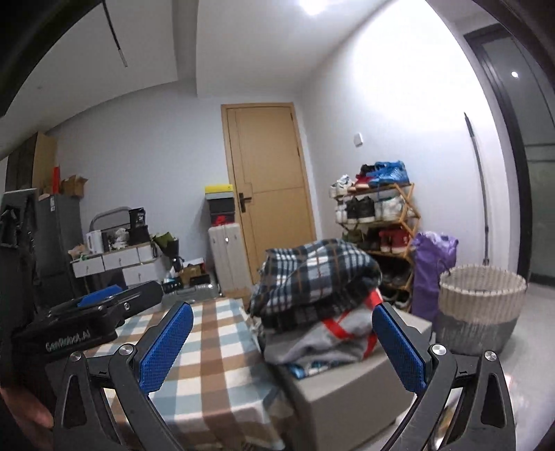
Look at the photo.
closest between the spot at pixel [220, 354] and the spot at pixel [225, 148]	The spot at pixel [220, 354].
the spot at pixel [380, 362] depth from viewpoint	0.4m.
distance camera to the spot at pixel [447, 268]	0.9m.
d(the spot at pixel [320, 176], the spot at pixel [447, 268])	1.7m.
